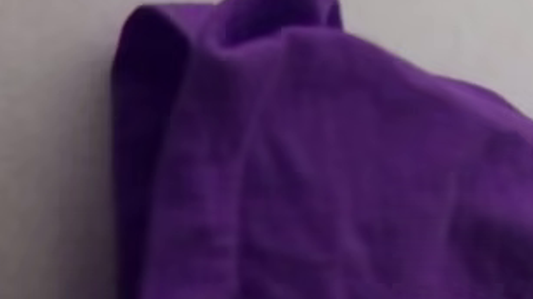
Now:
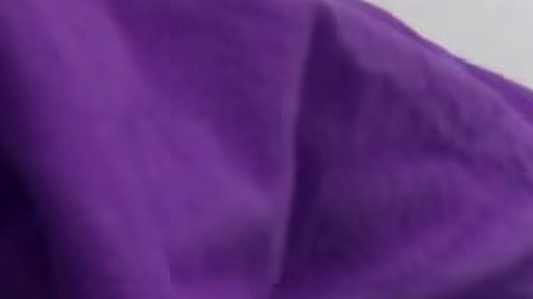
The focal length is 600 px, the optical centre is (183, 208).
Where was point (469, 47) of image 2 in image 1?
[513, 97]
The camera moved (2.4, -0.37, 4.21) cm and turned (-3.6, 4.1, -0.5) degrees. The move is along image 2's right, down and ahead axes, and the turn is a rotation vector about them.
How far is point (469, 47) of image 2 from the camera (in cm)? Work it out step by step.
Same point in image 1: (513, 97)
Lens distortion: too large to triangulate
Estimated depth ≈ 20.4 cm
